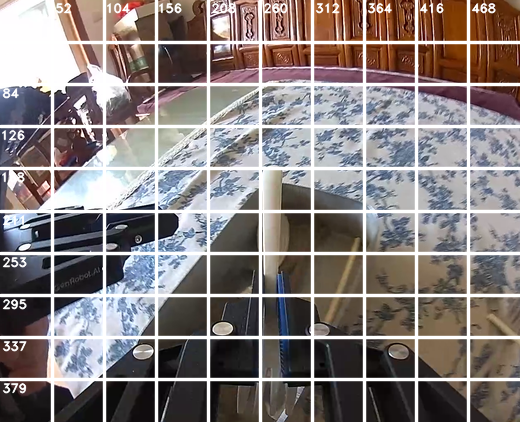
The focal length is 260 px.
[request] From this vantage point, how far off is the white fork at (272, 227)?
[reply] 13.1 cm
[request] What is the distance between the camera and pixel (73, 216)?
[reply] 14.7 cm
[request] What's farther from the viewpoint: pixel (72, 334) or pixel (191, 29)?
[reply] pixel (191, 29)
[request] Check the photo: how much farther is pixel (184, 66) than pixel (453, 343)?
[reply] 148.4 cm
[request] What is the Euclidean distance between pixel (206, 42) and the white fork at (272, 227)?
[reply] 188.8 cm
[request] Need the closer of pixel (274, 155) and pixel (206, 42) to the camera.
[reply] pixel (274, 155)
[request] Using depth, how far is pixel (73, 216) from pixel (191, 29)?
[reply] 198.7 cm
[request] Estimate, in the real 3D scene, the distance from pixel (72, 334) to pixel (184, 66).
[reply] 189.5 cm
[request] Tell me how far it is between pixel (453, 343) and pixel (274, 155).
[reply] 34.0 cm
